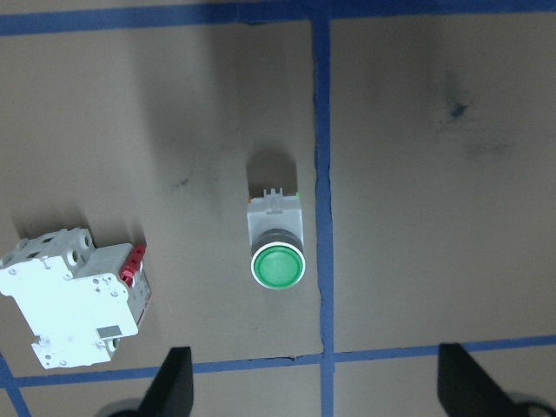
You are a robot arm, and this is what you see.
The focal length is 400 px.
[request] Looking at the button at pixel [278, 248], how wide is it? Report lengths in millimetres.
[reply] 25 mm wide.
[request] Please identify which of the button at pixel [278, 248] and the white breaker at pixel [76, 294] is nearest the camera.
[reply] The button is nearer the lens.
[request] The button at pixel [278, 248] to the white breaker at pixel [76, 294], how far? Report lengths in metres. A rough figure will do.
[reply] Somewhere around 0.12 m.
